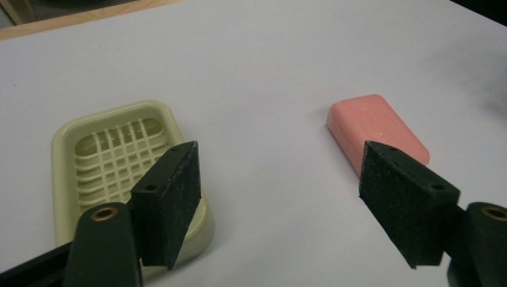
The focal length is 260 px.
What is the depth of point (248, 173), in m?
0.21
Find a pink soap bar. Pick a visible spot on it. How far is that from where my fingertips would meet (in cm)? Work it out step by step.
Where the fingertips would meet: pixel (275, 160), depth ≈ 11.4 cm
Pink soap bar: pixel (364, 118), depth ≈ 21.5 cm
Forward = object depth - fingertip depth = 21.5 - 11.4 = 10.1 cm
Right of the fingertips ≈ 8.2 cm
Down from the fingertips ≈ -2.8 cm
Straight-line distance = √(forward² + right² + down²) = √(10.1² + 8.2² + (-2.8)²) = 13.3 cm
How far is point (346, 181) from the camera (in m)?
0.21
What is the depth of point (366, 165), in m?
0.10
